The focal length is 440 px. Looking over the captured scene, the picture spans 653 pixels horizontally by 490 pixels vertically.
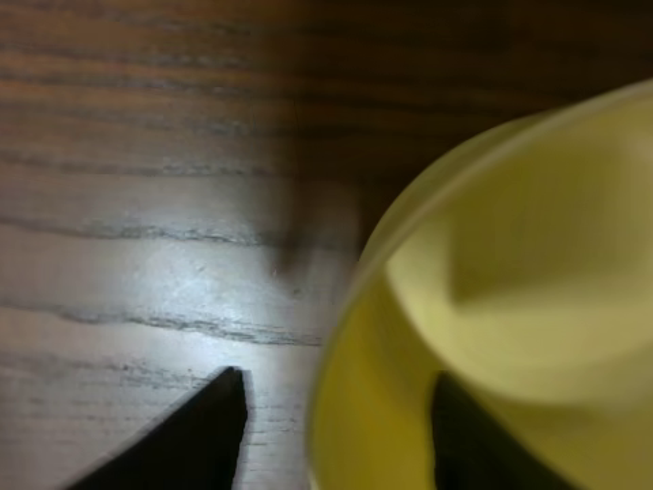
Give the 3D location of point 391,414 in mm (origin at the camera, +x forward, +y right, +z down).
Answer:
(105, 15, 40)

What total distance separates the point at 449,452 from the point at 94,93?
104mm

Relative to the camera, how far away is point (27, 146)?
0.337 ft

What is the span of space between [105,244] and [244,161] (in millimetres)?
43

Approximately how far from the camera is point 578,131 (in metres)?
0.094

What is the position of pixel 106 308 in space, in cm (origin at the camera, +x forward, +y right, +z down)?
(12.0, -6.0, 1.7)

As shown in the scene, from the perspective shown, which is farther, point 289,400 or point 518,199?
point 289,400

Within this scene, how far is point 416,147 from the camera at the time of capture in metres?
0.103

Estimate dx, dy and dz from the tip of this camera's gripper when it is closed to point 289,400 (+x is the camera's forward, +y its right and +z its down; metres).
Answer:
(0.039, -0.013, 0.013)

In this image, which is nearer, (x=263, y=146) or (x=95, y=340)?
(x=263, y=146)

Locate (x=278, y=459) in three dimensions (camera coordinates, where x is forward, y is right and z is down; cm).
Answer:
(14.4, -1.6, 7.0)

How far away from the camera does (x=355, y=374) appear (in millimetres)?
102

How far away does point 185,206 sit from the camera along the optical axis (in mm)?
109

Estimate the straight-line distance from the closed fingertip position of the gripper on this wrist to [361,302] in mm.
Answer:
24

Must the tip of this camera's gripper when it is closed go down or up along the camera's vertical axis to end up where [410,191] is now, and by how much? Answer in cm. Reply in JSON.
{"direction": "up", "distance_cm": 4.7}

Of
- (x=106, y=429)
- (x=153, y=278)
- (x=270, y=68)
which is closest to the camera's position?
(x=270, y=68)

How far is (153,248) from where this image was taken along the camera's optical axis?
11.3 cm

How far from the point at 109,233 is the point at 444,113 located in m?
0.087

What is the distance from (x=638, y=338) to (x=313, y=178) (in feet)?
0.306

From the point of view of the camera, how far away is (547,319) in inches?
4.39

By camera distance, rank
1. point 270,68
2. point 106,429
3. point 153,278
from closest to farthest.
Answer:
point 270,68
point 153,278
point 106,429

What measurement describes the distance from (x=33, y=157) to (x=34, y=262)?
28mm

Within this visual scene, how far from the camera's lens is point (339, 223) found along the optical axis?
0.364ft

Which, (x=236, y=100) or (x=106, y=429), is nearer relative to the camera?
(x=236, y=100)

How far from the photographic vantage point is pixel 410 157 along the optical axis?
10.4 centimetres

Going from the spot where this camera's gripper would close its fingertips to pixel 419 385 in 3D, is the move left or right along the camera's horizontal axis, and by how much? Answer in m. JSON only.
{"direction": "right", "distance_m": 0.022}
